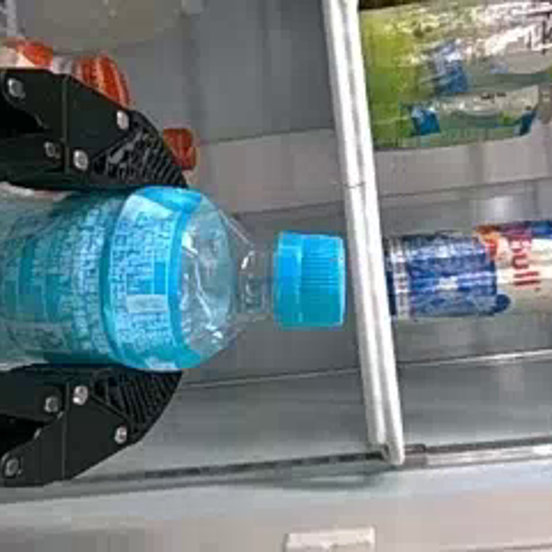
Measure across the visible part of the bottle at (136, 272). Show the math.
Physical size: about 5.2 cm
Edge pixels: (136, 192), (136, 366)
Size in the image = 366 - 192 = 174 px
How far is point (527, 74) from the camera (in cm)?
29.3
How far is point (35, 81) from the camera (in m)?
0.12
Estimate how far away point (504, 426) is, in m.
0.30
